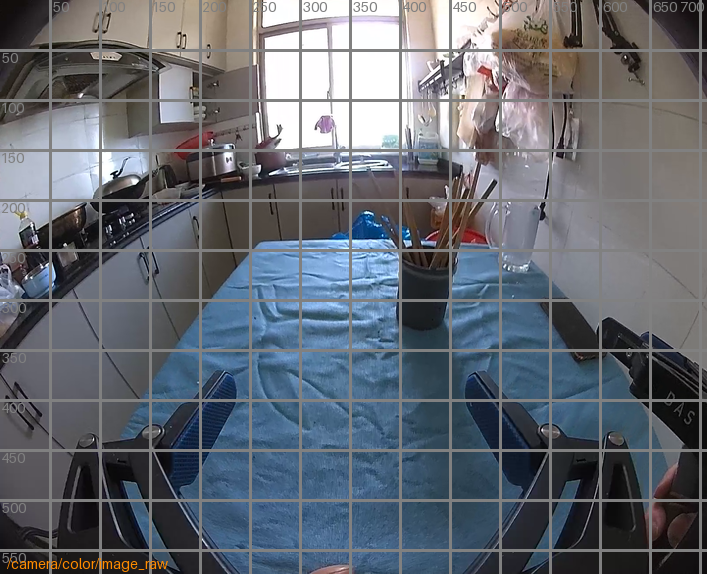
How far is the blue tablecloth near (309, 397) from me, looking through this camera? 0.289 m.
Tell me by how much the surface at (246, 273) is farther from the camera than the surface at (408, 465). 0.326 m.
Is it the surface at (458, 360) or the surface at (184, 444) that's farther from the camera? The surface at (458, 360).
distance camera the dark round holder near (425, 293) 0.350 m.
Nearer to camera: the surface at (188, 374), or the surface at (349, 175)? The surface at (188, 374).
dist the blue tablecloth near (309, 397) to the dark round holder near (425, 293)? 0.196 m.
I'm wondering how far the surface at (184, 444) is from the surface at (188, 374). 0.298 m.
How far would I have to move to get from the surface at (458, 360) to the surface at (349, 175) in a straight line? 1.326 m.
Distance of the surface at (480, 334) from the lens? 0.368 m.
